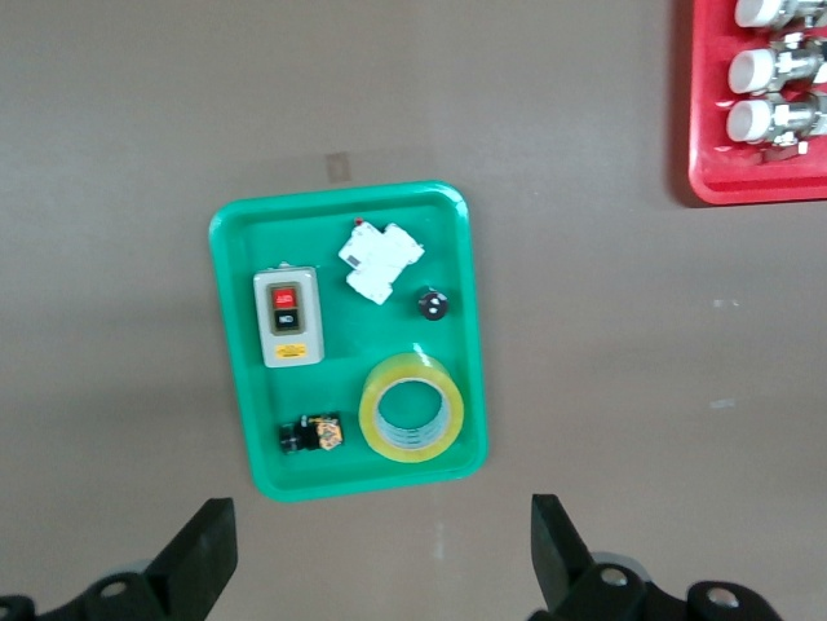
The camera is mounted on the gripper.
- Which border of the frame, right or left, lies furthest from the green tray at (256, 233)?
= right
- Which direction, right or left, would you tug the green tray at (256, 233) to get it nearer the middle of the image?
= right
